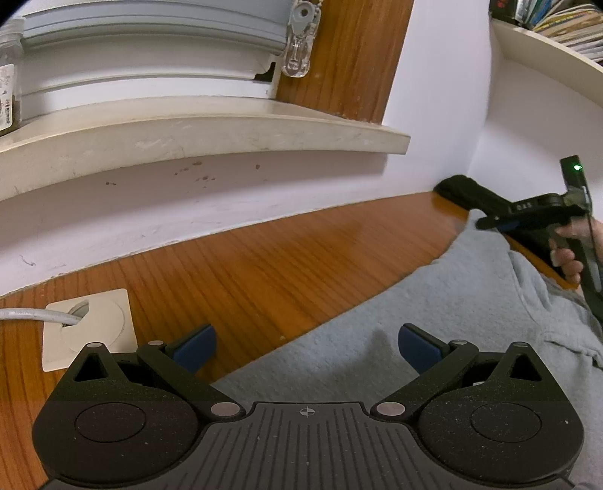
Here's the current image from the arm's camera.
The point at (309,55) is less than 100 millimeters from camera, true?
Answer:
no
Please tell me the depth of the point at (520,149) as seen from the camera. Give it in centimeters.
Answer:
Its depth is about 61.6 centimeters.
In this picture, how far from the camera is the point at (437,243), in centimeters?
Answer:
35.1 centimeters, roughly.
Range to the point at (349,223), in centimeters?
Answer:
I'd estimate 32.8 centimeters.
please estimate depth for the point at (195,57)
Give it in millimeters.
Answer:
Roughly 216 millimeters from the viewpoint.
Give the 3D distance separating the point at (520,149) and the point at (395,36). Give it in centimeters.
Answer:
Somewhere around 65.2 centimeters.
